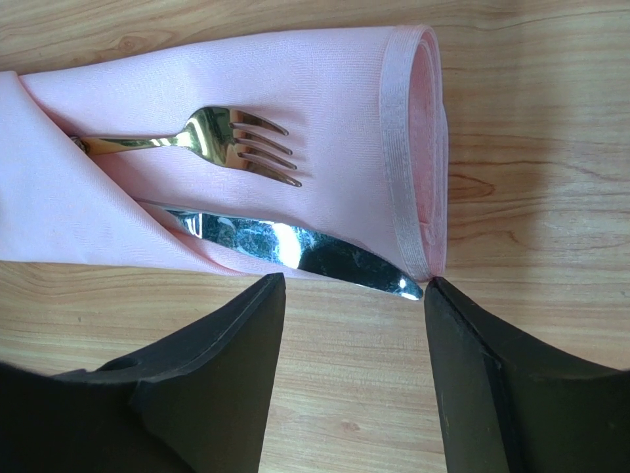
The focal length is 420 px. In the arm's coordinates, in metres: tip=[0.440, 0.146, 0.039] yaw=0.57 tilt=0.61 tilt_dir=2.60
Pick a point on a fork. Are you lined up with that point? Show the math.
Fork: pixel (235, 138)
Spot straight below the gripper: (352, 282)
Gap right in the picture: about -0.045 m
Gap up in the picture: about 0.049 m
Picture right, in the arm's axes = (cos(yaw), sin(yaw)) = (cos(0.57), sin(0.57)) = (0.842, 0.540)
Picture up, in the arm's axes = (-sin(yaw), cos(yaw)) = (-0.540, 0.842)
Move = gap right * picture right + gap up * picture up = -0.045 * (0.842, 0.540) + 0.049 * (-0.540, 0.842) = (-0.064, 0.017) m
New position = tip + move = (0.440, 0.146) + (-0.064, 0.017) = (0.376, 0.163) m
Length of the move = sqrt((-0.064)^2 + 0.017^2) = 0.066 m
Lined up (within 0.02 m)? 0.066 >= 0.02, so no
